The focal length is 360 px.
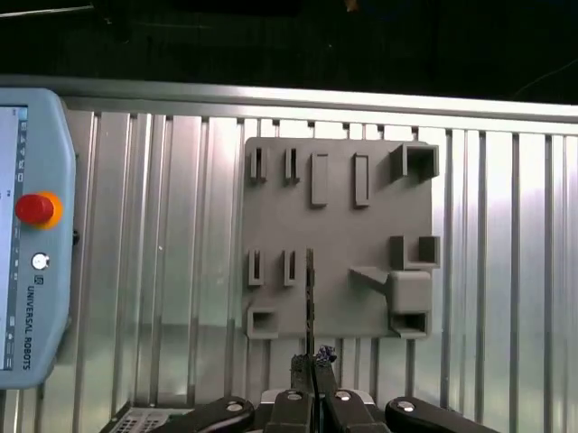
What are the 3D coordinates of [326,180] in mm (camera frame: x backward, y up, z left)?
(-384, 43, -41)

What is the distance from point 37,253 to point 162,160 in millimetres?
152

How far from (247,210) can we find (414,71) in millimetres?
1081

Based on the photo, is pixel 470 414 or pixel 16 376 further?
pixel 470 414

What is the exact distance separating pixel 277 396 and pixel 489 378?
1.255 ft

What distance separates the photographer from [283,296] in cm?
38.6

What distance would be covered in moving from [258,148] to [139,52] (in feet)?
3.41

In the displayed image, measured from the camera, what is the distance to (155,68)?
1.17 meters

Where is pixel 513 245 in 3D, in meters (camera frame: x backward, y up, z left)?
(-0.405, -0.028, -0.258)

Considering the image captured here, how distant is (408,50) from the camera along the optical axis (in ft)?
4.01

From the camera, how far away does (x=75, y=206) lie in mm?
386

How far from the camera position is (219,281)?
39.0 centimetres

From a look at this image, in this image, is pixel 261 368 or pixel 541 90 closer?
pixel 261 368

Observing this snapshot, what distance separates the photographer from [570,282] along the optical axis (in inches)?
15.99

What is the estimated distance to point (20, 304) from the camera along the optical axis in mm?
342

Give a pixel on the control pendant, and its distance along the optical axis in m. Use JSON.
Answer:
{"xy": [28, 253], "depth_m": 0.344}

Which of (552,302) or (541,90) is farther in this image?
(541,90)

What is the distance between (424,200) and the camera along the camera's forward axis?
0.40m
